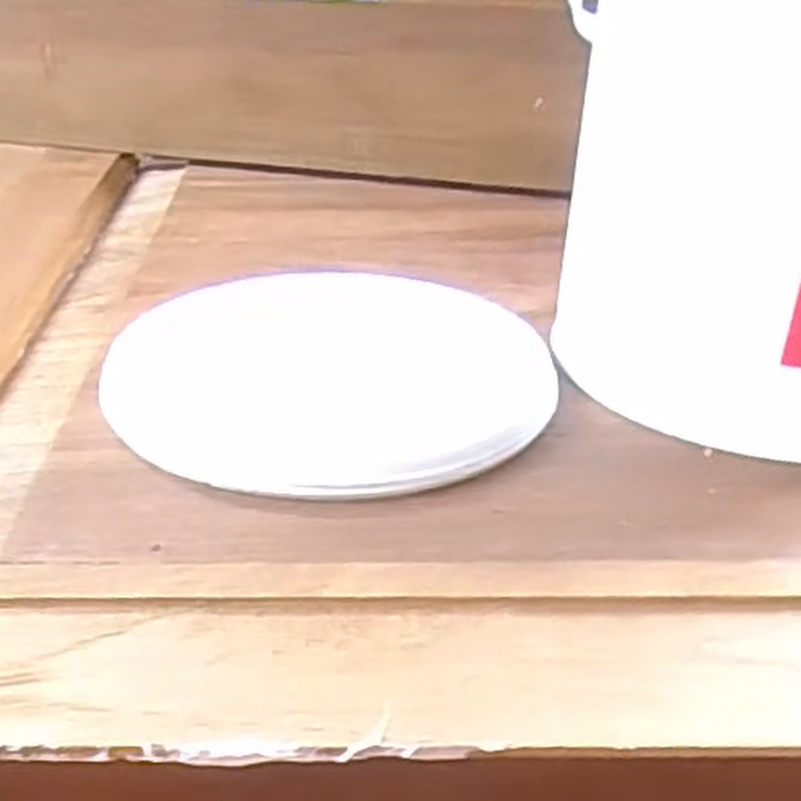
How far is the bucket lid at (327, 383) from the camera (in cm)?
38.3
